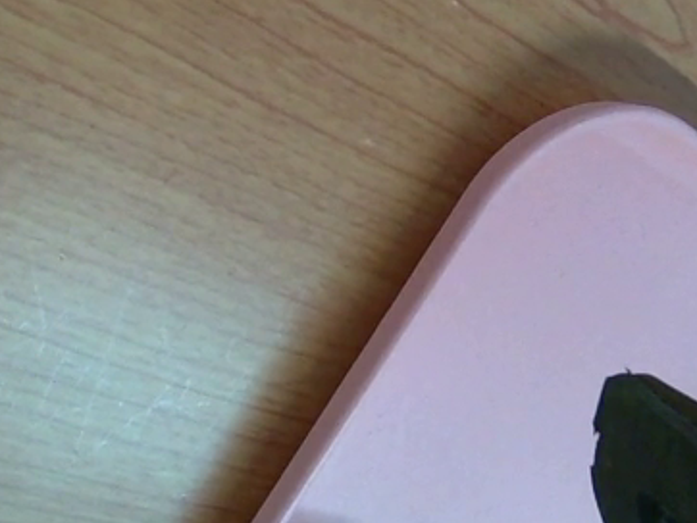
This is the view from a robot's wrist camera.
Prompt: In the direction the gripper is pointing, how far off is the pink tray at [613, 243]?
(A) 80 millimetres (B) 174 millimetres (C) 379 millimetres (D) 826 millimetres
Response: (A)

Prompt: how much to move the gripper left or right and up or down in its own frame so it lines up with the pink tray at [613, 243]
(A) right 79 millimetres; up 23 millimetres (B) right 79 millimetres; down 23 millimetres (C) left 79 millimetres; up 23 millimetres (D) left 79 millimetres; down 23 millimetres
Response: (B)

